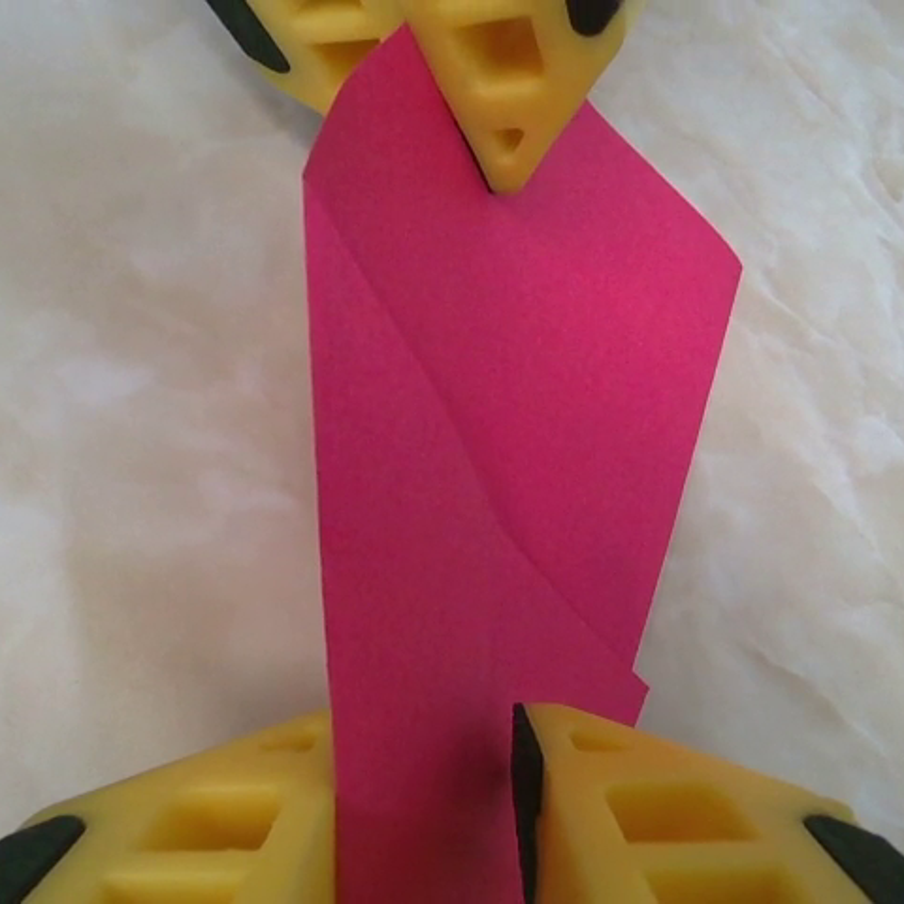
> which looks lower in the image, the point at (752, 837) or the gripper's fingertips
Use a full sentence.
The point at (752, 837) is lower in the image.
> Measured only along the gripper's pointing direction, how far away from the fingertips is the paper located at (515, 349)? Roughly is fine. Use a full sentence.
The forward distance from the fingertips along the tool axis to the paper located at (515, 349) is 6 cm.
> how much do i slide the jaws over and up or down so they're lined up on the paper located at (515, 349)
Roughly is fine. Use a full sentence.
Getting the TCP in line with the paper located at (515, 349) takes 1 cm to the right and 3 cm up.
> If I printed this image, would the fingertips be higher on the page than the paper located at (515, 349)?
No.
